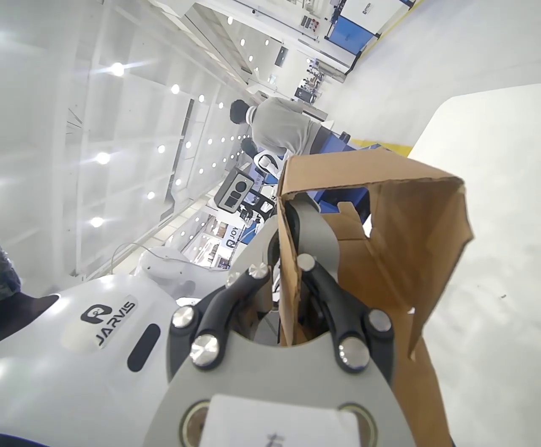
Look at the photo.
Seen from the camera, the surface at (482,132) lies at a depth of 450 millimeters.
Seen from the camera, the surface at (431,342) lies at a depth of 369 millimeters.
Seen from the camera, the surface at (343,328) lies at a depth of 63 millimeters.
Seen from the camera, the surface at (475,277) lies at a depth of 349 millimeters.
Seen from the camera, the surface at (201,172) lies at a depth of 6559 millimeters.
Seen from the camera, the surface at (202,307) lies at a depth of 78 millimeters.
